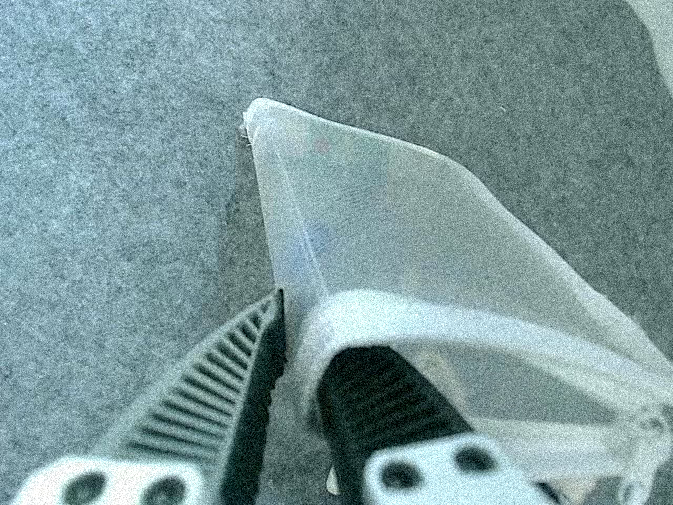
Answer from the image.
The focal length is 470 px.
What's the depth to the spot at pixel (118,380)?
24.4 cm
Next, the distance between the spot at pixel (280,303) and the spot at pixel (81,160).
16.0 cm
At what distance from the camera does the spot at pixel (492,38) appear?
28.9 cm
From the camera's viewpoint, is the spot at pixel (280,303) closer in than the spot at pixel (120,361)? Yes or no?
Yes
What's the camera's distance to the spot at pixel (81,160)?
23.9 cm
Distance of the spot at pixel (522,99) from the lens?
29.3 cm
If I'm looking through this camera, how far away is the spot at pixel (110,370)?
24.4 cm
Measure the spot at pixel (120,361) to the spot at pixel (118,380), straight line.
1.0 cm
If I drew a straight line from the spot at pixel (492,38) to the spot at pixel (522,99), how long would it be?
4.1 cm
